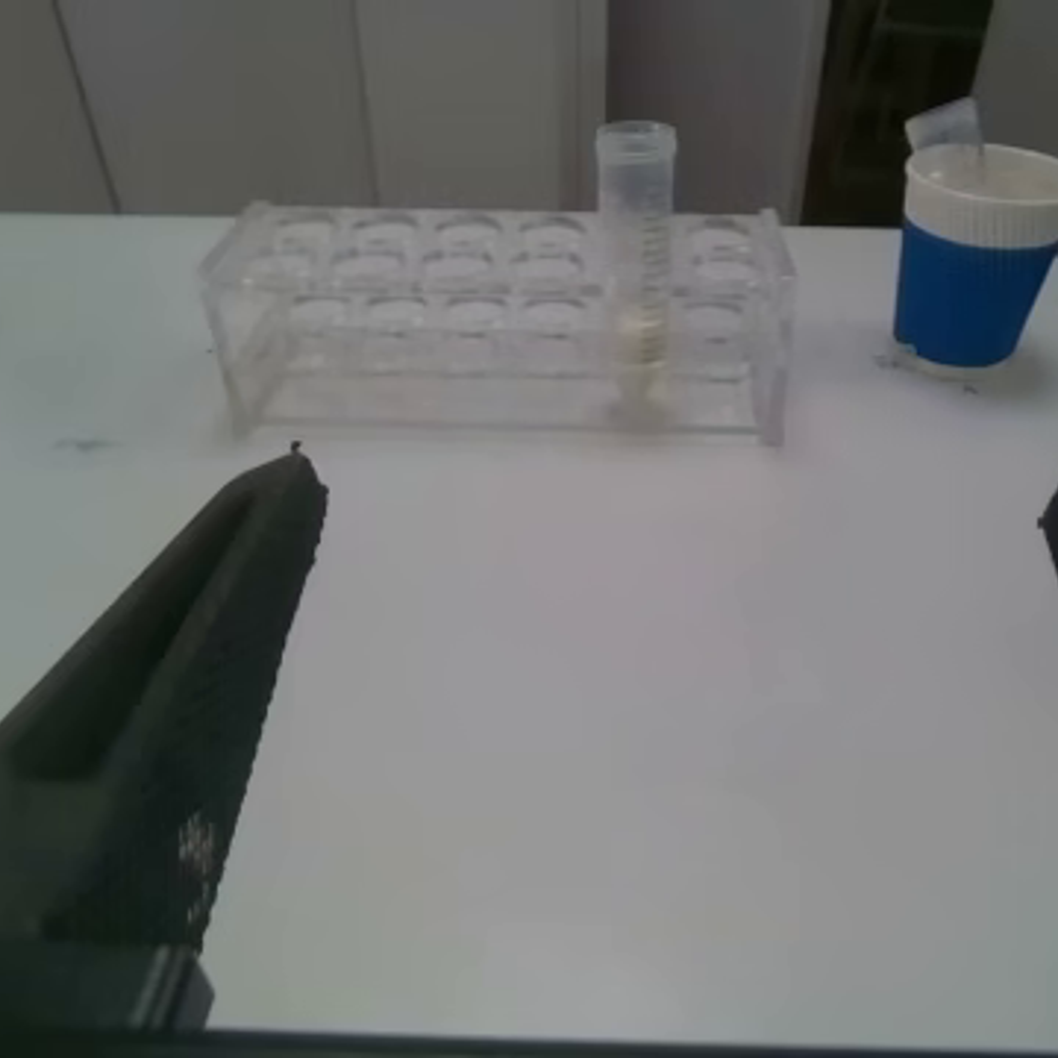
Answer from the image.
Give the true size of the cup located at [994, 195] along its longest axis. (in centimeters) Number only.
10.2
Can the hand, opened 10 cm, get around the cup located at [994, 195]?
Yes.
